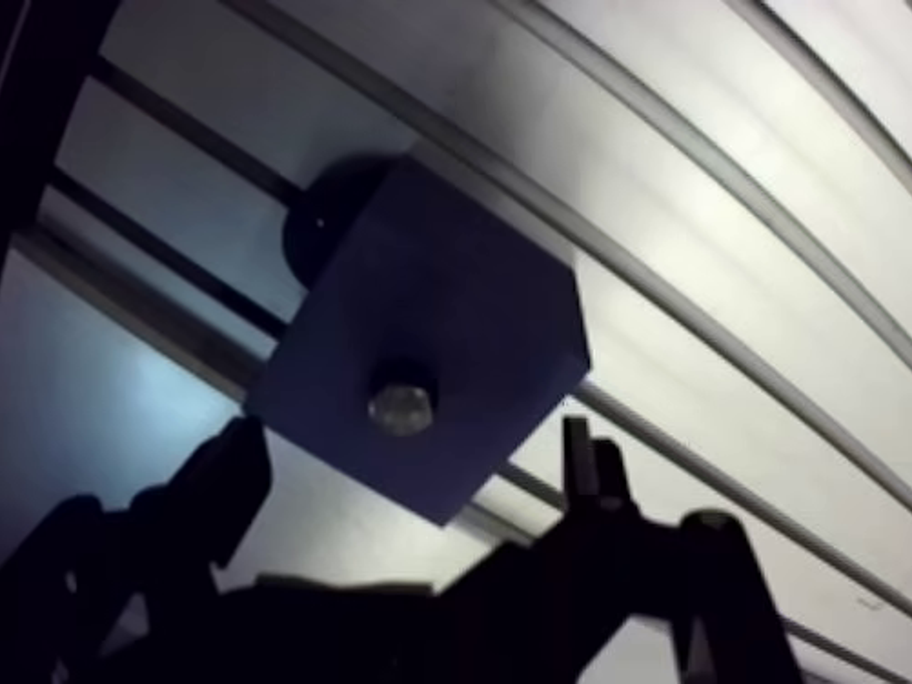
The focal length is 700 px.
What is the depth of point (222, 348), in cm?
26.5
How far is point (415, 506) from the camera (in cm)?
21.2
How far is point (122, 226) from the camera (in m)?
0.241
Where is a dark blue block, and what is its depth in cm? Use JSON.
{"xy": [443, 295], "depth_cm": 18.0}
